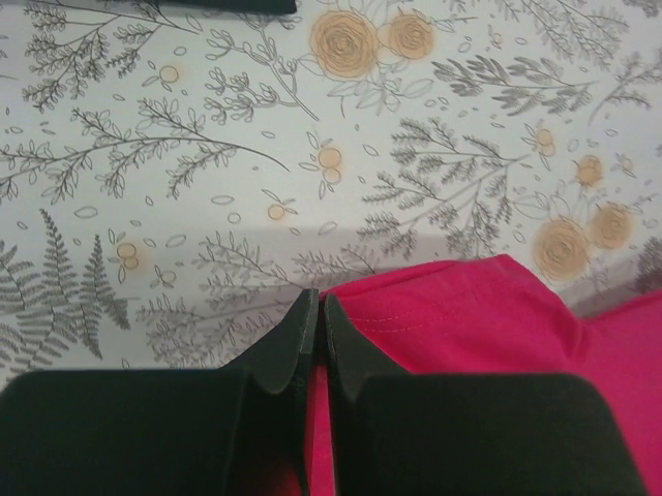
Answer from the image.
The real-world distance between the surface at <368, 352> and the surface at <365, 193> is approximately 151 millimeters.
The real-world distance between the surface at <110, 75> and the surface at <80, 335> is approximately 131 millimeters.
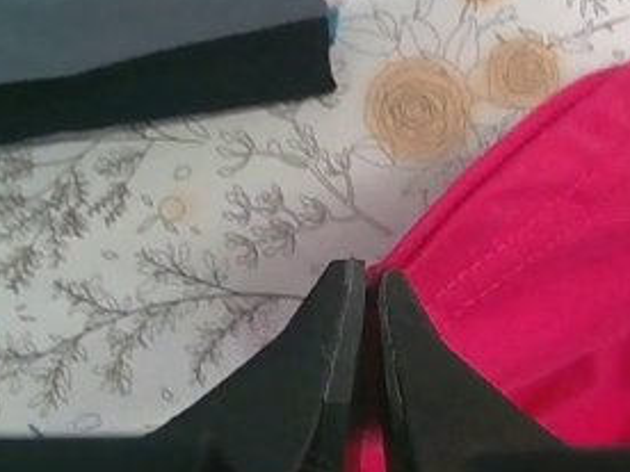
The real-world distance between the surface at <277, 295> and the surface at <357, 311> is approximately 209 millimeters.
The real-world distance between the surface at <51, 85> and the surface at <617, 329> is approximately 203 millimeters.
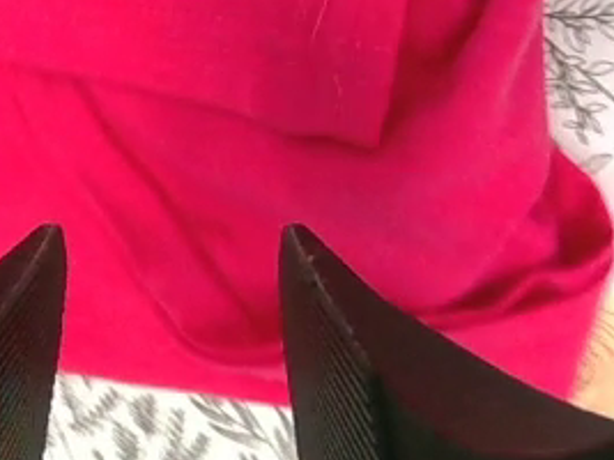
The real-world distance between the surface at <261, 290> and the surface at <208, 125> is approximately 45 millimeters.
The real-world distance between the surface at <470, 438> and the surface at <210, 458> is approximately 214 millimeters.
